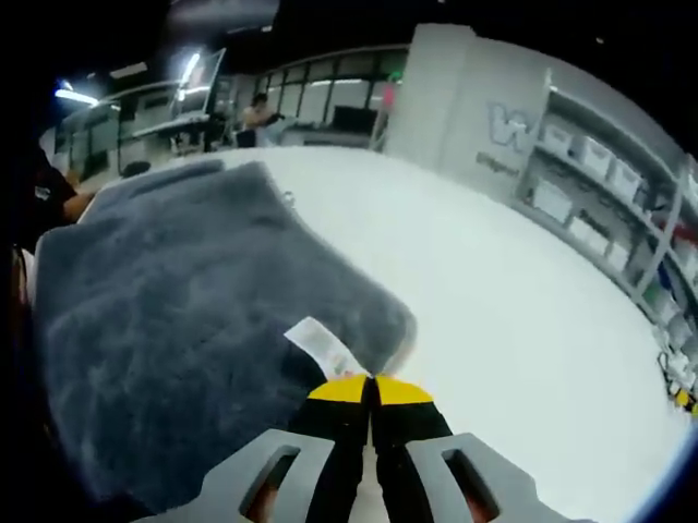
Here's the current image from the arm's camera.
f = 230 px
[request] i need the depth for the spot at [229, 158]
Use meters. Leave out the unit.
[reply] 0.513
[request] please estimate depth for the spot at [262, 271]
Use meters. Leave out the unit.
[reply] 0.181
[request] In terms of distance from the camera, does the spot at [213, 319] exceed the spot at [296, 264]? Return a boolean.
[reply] false
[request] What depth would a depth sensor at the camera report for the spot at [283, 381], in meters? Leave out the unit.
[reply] 0.114
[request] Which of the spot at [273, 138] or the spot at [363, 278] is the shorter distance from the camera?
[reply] spot at [363, 278]
